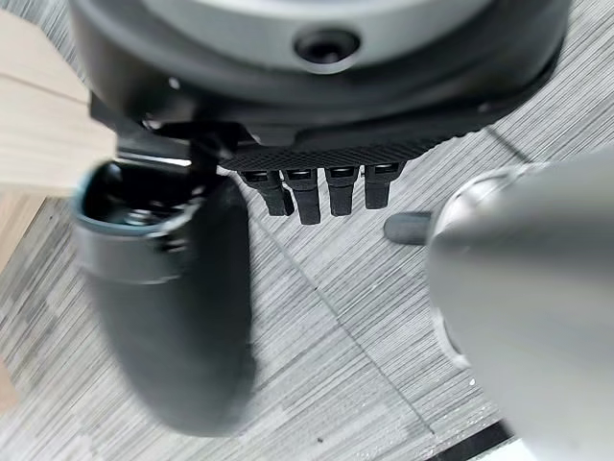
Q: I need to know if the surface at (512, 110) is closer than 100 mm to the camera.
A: Yes
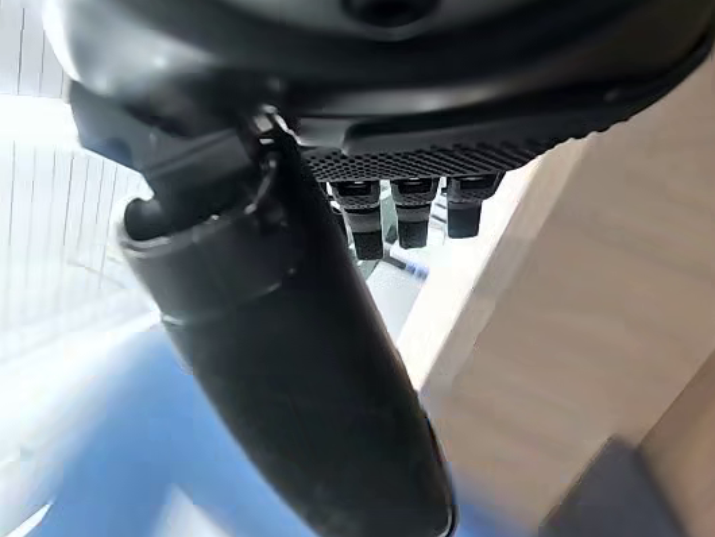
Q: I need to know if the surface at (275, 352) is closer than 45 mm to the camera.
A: No
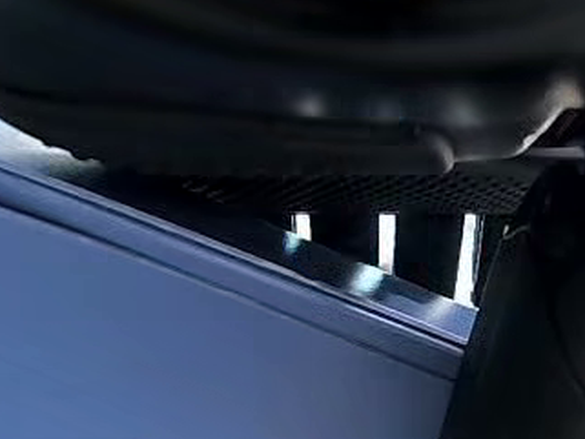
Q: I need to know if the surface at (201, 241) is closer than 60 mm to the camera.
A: No
